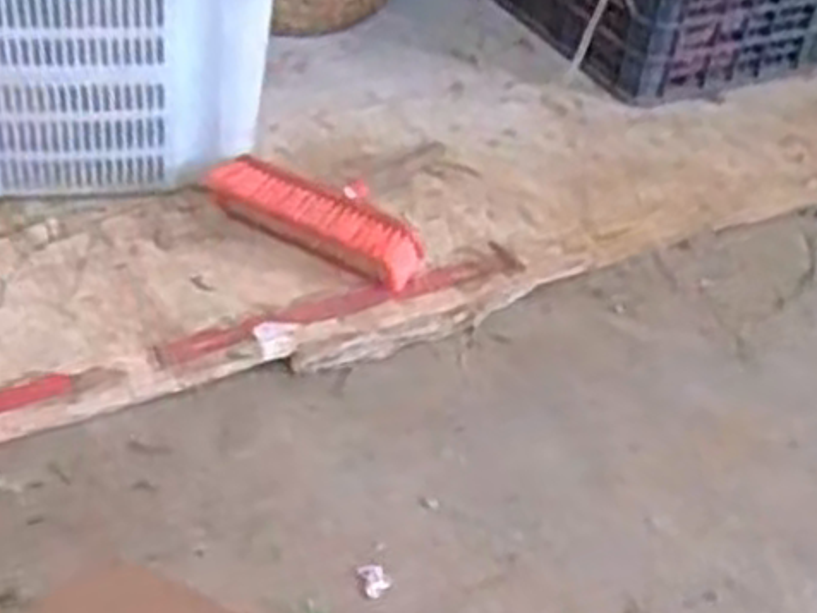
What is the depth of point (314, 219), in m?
1.326
